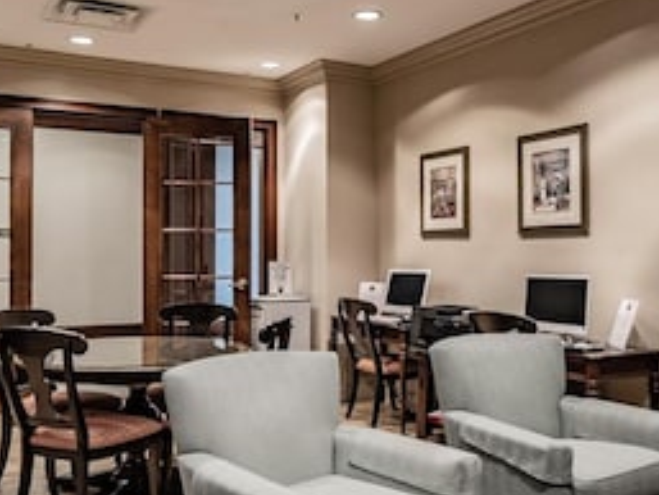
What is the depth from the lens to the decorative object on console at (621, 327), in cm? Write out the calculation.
Opposite edges: (632, 298), (615, 350)
True size across the view ≈ 28.2 cm
Size in pixels = sqrt((632 - 615)^2 + (350 - 298)^2) = 55 px
Focal length ≈ 780 px
Depth = focal length * true size / size in pixels = 780 * 28.2 / 55 = 399.9 cm
